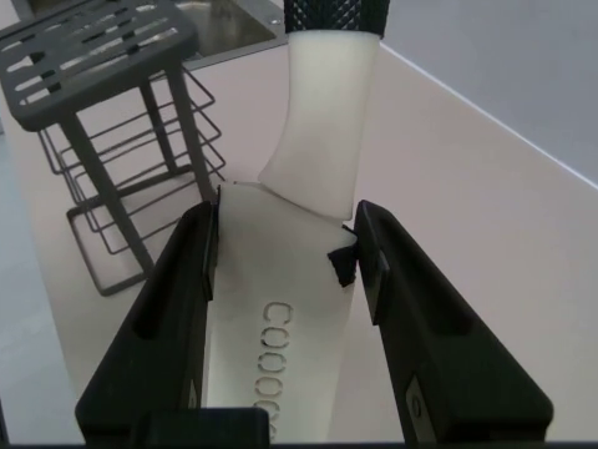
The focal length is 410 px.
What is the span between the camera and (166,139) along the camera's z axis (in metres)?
0.388

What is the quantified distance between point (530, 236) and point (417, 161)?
119 millimetres

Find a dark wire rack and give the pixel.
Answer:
(80,51)

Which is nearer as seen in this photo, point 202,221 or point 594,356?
point 202,221

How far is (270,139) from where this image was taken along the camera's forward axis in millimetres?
438

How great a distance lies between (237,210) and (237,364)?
0.049 m

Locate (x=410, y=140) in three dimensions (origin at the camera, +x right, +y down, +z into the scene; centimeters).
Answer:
(11.3, -8.7, 43.5)

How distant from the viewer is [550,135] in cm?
43.8

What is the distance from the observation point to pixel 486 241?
0.365 m

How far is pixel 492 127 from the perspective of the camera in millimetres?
445

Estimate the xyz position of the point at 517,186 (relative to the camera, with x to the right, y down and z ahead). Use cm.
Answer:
(20.2, -3.5, 40.0)

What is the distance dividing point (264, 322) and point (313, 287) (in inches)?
0.71

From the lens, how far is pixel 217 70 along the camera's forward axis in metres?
0.511

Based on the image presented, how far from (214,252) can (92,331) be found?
0.867ft

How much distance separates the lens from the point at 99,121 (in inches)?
18.06

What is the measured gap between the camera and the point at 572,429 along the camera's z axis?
284mm

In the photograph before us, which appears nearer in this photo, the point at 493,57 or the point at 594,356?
the point at 594,356
